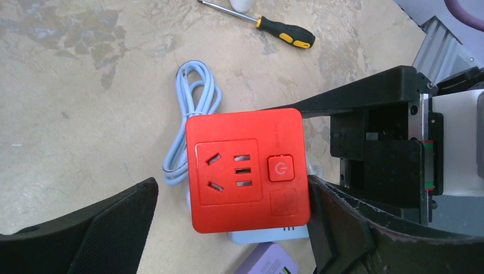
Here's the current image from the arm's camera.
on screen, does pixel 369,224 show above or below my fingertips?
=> below
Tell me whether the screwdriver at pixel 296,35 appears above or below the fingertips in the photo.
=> above
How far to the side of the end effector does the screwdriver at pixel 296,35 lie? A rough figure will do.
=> 9cm to the right
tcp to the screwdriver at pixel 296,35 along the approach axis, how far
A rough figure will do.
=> 31cm
